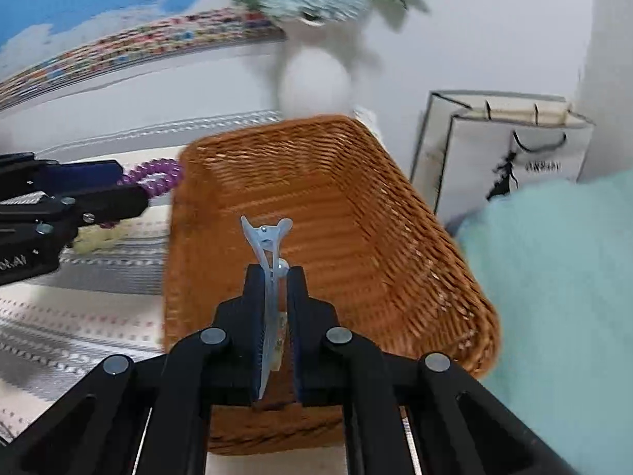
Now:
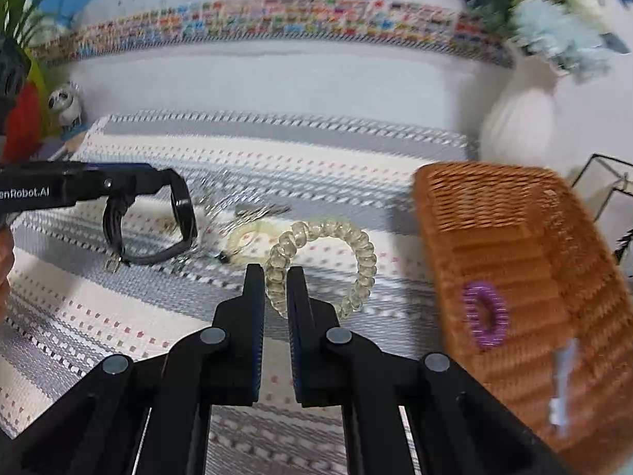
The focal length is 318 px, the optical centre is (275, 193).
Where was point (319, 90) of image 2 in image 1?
[152, 103]
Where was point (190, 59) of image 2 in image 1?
[59, 101]
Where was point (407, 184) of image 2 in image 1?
hidden
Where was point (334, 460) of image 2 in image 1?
hidden
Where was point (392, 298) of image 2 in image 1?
hidden
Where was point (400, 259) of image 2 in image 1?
hidden
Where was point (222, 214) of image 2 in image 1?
hidden
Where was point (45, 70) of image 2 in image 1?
out of view
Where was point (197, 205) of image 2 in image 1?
hidden
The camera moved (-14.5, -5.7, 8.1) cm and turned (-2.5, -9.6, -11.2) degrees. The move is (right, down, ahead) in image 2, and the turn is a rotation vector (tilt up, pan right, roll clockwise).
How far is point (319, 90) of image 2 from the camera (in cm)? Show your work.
Same point in image 1: (152, 103)
Lens distortion: too large to triangulate
Estimated depth ≈ 41.5 cm
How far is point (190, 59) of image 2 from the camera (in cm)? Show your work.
Same point in image 1: (59, 101)
Lens distortion: too large to triangulate
Estimated depth ≈ 43.0 cm
